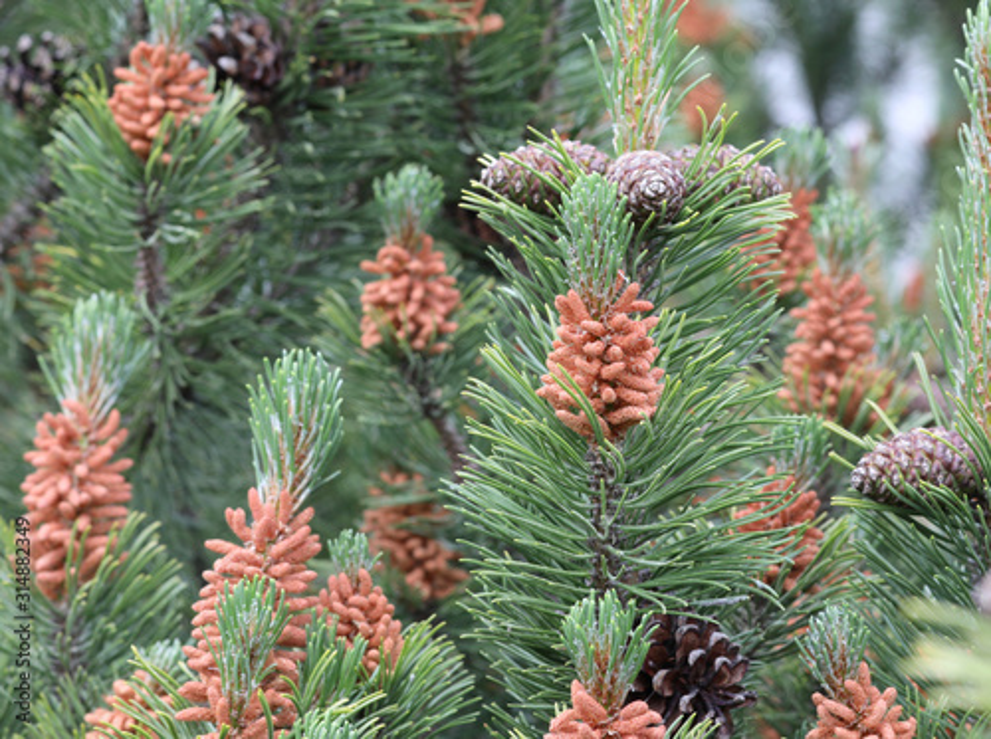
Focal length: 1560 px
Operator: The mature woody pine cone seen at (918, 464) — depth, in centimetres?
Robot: Somewhere near 43.1 centimetres.
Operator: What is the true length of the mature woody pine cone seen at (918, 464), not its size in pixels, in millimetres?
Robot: It comes to about 35 millimetres.
